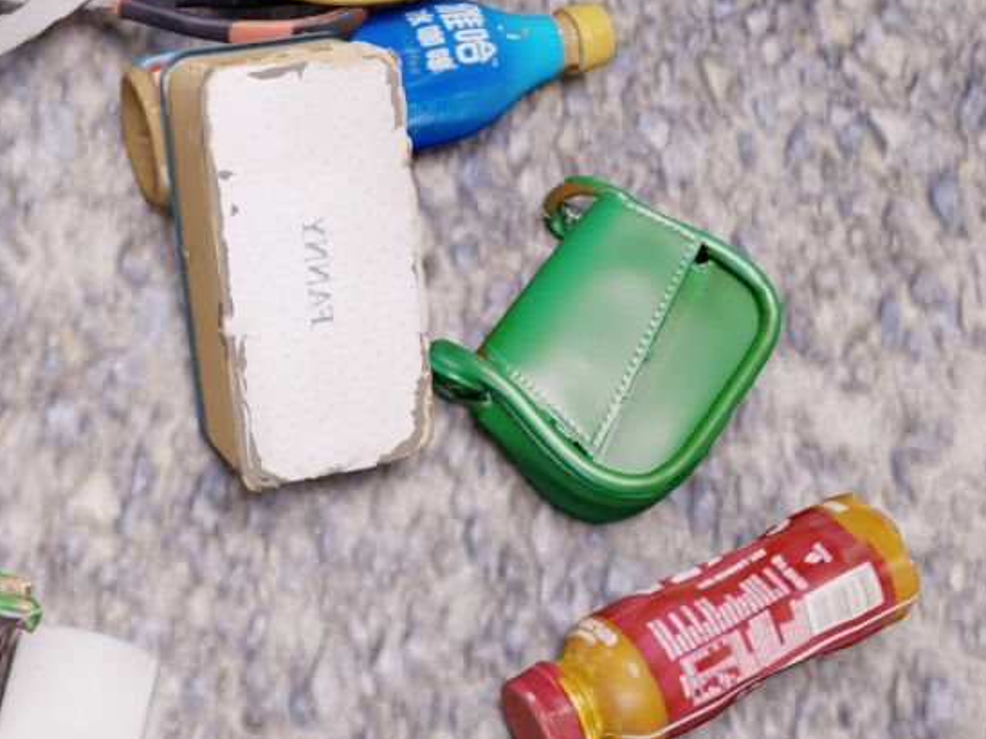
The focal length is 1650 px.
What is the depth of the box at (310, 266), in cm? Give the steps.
Opposite edges: (268, 47), (325, 477)
Physical size ≈ 17.1 cm
Size in the image = sqrt((325 - 268)^2 + (477 - 47)^2) = 434 px
Distance = focal length * physical size / size in the image = 1650 * 17.1 / 434 = 65.0 cm
